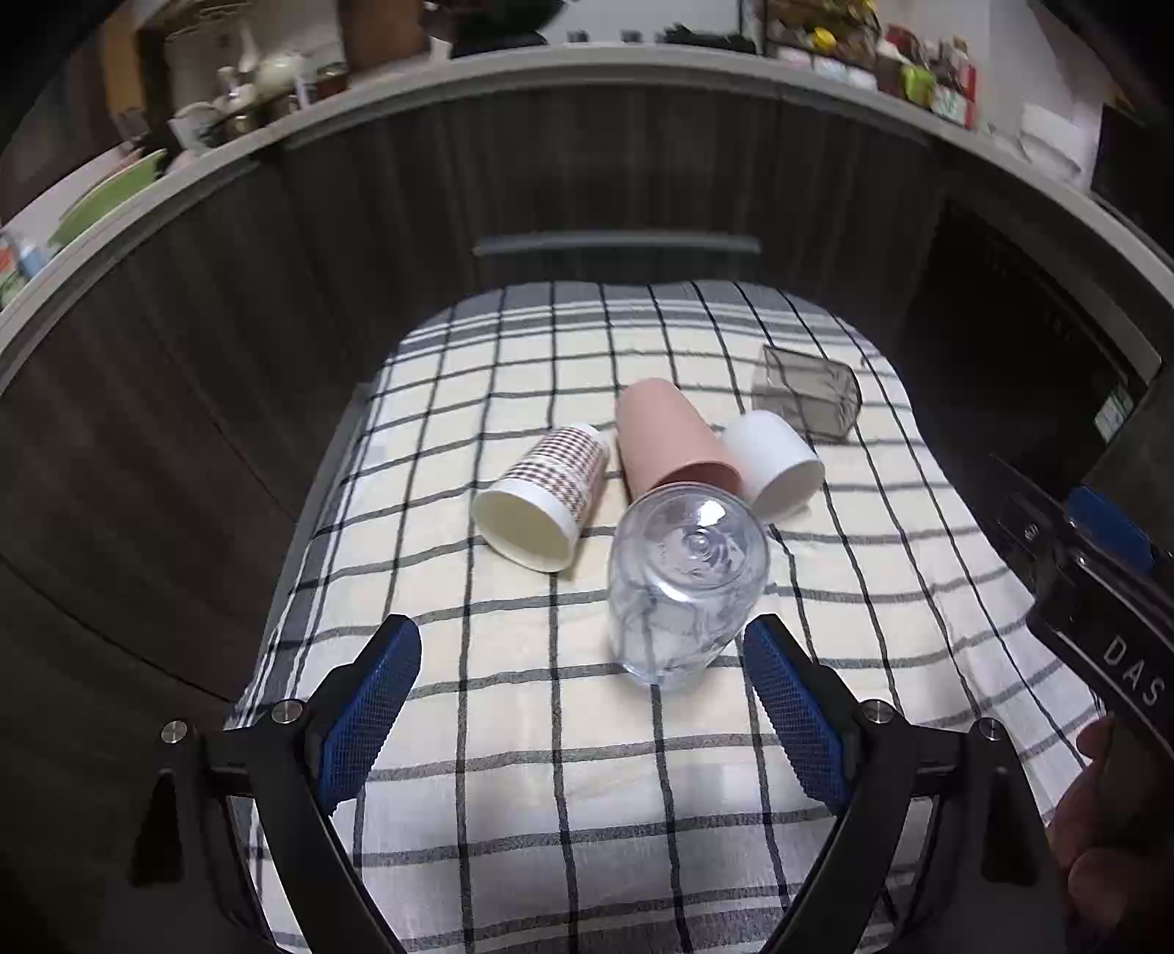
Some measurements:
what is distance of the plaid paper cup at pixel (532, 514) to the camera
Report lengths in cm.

Depth: 26.7 cm.

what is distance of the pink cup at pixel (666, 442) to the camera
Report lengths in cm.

Depth: 28.6 cm.

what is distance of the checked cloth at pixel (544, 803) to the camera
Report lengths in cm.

Depth: 21.2 cm.

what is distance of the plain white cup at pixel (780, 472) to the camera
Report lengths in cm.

Depth: 27.3 cm.

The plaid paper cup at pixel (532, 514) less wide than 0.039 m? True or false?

False

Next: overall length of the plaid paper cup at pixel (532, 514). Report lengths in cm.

That's around 9.8 cm.

